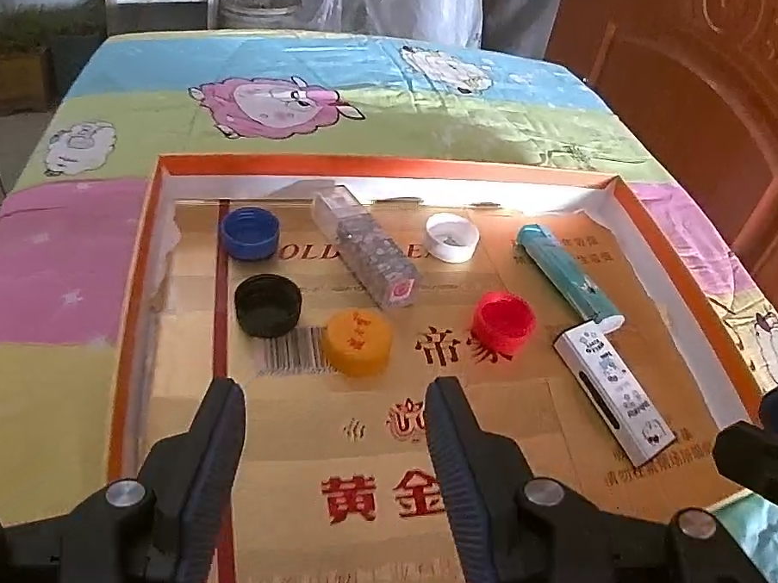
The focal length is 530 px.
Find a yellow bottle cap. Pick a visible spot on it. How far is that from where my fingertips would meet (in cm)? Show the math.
Where the fingertips would meet: at (338, 392), depth ~ 13.1 cm
Yellow bottle cap: at (355, 343), depth ~ 21.8 cm
Forward = object depth - fingertip depth = 21.8 - 13.1 = 8.7 cm
Right of the fingertips ~ 0.7 cm
Down from the fingertips ~ 0.2 cm
Total distance = sqrt(forward**2 + right**2 + down**2) = sqrt(8.7**2 + 0.7**2 + 0.2**2) = 8.7 cm
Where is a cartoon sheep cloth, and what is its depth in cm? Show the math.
Location: (264, 105)
Edge pixels: (206, 109), (355, 107)
Size in the image = sqrt((355 - 206)**2 + (109 - 107)**2) = 149 px
Physical size ~ 11.6 cm
Depth = focal length * physical size / size in the image = 530 * 11.6 / 149 = 41.3 cm
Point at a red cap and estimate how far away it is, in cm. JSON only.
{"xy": [504, 319], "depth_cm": 24.9}
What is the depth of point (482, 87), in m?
0.49
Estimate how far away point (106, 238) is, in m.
0.27
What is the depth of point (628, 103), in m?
0.78
